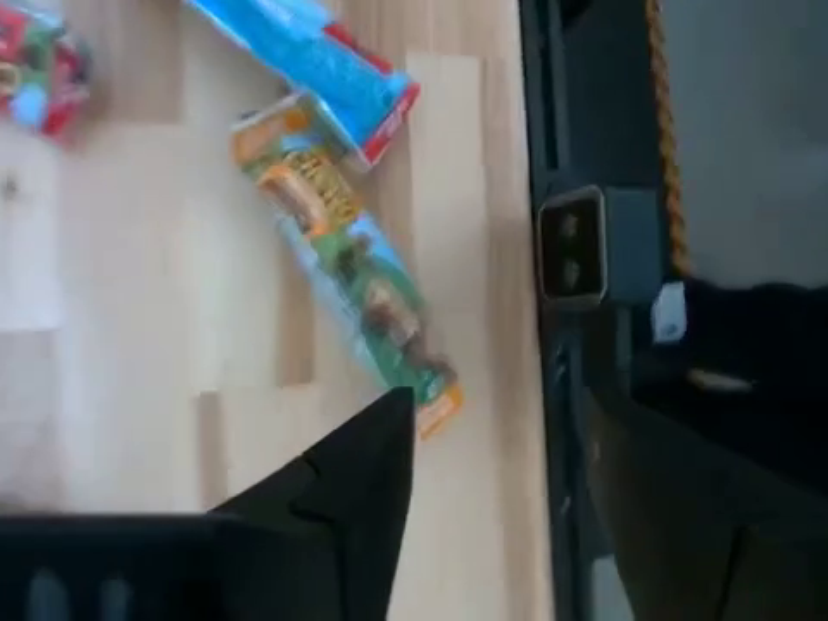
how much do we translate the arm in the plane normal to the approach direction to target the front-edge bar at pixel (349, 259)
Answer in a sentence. Jog 0.048 m to the left and 0.005 m up.
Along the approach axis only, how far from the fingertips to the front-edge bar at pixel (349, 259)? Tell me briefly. 0.101 m or so.
